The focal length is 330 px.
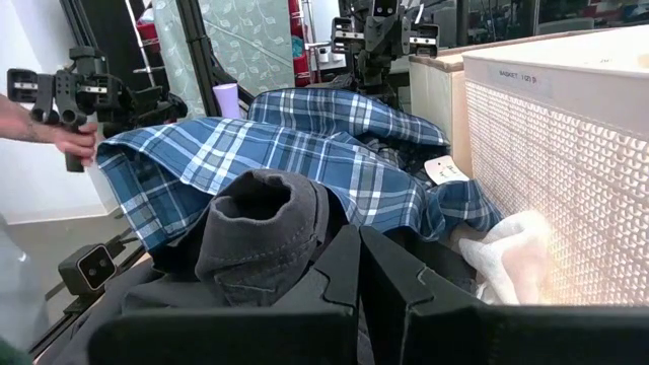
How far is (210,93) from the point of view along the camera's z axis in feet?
2.42

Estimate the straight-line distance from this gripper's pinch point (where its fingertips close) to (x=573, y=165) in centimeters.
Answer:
13.4

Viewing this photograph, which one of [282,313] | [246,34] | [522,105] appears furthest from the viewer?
[246,34]

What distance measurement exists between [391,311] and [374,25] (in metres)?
0.52

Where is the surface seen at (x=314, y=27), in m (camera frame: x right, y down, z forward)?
(-0.134, -1.258, 2.660)

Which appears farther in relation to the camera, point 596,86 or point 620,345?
point 596,86

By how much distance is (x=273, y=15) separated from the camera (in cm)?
219.1

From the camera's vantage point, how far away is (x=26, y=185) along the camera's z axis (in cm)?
259.1

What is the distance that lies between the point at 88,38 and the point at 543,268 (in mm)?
2882

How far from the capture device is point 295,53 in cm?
236.2

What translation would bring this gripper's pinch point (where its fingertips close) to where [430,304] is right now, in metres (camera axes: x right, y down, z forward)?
(0.007, 0.003, -0.050)

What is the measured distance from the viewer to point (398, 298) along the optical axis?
0.212 ft

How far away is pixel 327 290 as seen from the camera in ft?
0.21

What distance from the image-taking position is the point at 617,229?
15.0cm

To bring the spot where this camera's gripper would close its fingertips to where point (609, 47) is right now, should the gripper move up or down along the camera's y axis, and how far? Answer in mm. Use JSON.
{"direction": "up", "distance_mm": 153}

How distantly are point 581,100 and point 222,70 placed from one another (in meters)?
0.73

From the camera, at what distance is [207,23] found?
223.6 centimetres

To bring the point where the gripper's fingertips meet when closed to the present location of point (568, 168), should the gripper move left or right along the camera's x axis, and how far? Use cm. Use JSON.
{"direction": "right", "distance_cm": 11.7}

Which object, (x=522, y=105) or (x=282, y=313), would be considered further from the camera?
(x=522, y=105)

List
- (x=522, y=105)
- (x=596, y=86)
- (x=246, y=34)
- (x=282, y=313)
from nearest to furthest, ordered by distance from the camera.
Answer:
1. (x=282, y=313)
2. (x=596, y=86)
3. (x=522, y=105)
4. (x=246, y=34)

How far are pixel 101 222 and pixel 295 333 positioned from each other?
317.2 cm

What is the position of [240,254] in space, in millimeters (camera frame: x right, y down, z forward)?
(-41, 32, 149)

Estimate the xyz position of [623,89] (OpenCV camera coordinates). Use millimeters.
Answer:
(111, -36, 125)

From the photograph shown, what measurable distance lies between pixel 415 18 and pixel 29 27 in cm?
277.6

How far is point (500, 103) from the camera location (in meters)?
0.24

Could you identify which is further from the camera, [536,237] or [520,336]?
[536,237]

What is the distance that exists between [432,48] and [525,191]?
15.39 inches
